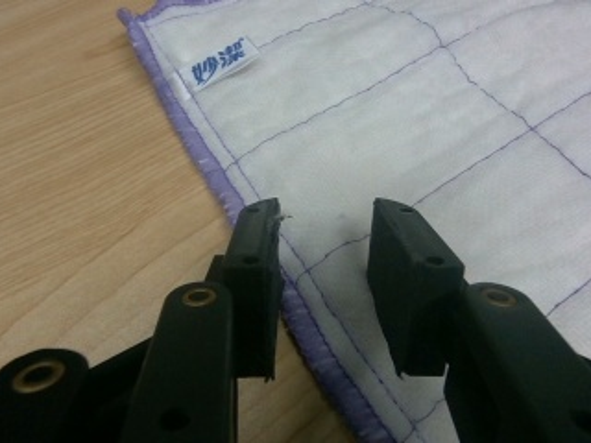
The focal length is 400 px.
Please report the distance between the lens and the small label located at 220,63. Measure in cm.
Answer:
16.1
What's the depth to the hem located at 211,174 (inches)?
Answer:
5.2
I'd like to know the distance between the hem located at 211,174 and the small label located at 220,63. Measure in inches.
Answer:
2.2
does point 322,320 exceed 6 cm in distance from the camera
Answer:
Yes.
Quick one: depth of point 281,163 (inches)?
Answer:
5.3
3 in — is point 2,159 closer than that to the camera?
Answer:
No.
